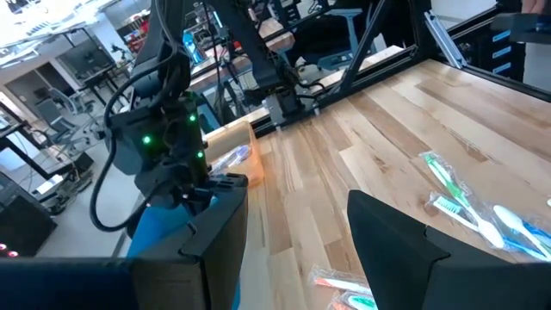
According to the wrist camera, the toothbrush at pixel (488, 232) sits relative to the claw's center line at 12.7 centimetres down.
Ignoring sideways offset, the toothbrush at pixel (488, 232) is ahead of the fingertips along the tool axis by 16.4 centimetres.
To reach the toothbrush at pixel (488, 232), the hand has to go right.
